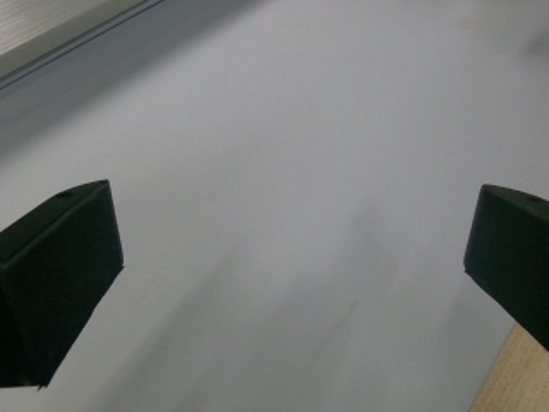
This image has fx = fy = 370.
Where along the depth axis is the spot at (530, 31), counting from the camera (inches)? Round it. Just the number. 9
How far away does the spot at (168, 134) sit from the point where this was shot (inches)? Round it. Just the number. 7
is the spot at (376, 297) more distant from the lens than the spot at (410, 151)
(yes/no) No.
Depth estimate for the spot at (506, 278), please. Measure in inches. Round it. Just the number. 3
